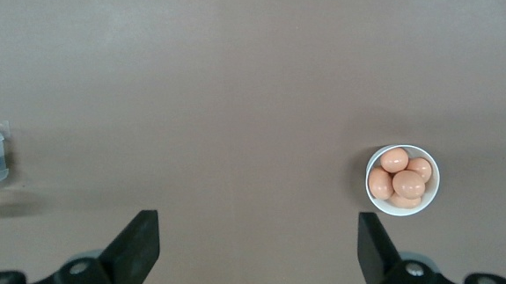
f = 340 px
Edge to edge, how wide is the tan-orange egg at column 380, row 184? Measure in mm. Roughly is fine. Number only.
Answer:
36
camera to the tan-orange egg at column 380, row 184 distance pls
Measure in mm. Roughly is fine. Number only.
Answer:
539
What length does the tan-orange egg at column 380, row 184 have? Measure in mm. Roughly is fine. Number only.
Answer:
50
